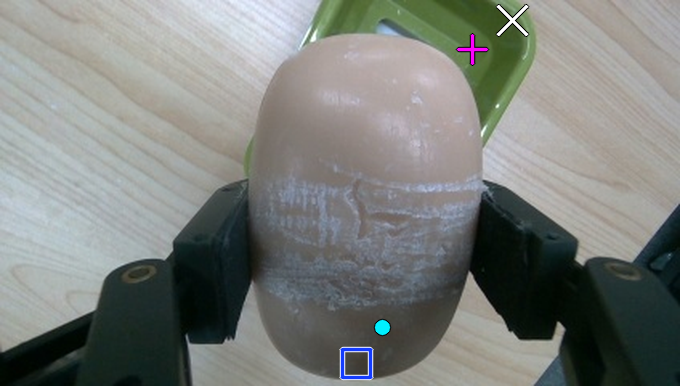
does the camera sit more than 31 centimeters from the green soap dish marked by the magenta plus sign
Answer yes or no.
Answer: no
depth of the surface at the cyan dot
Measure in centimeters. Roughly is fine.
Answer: 8
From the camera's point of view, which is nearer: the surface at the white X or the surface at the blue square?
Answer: surface at the blue square
